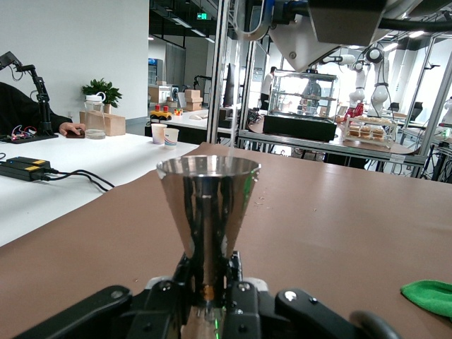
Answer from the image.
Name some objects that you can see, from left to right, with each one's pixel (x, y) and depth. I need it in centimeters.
black power adapter: [22, 168], 74.1 cm
cardboard box: [114, 124], 136.5 cm
paper cup: [157, 129], 127.5 cm
paper cup: [170, 134], 124.3 cm
green cloth: [435, 296], 41.6 cm

